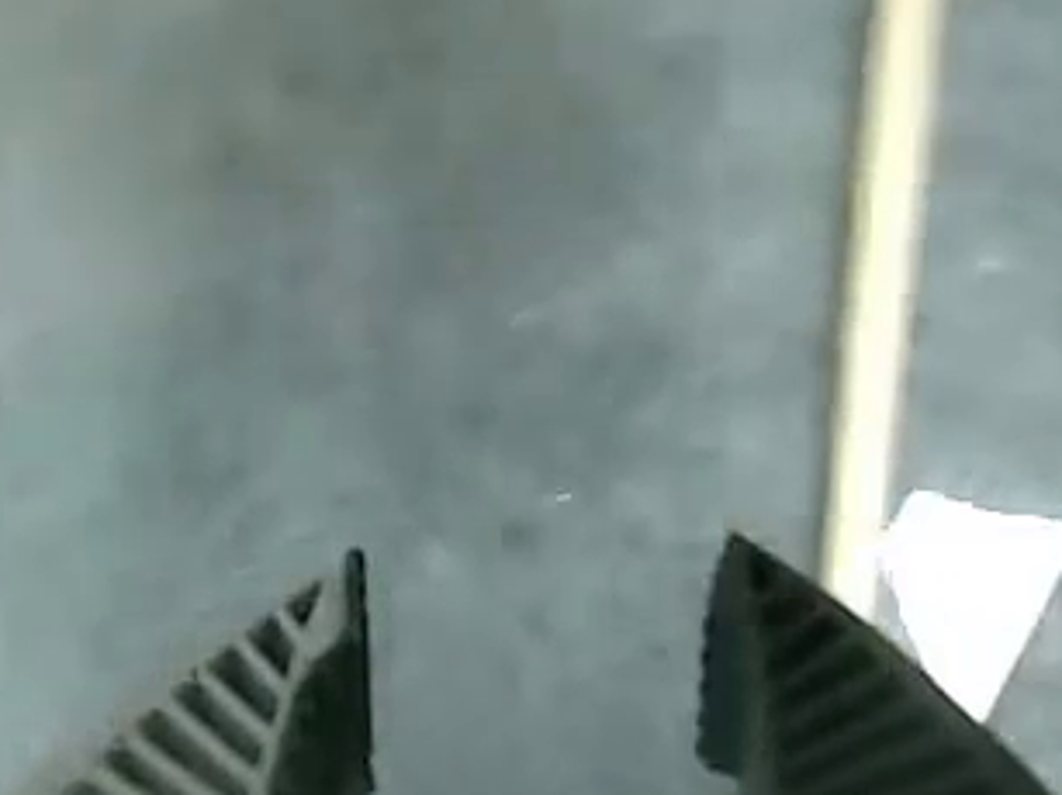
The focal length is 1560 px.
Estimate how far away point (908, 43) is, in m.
0.171
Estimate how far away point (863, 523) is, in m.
0.180
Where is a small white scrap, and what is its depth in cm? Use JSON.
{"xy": [977, 589], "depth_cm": 17.9}
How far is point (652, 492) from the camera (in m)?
0.183
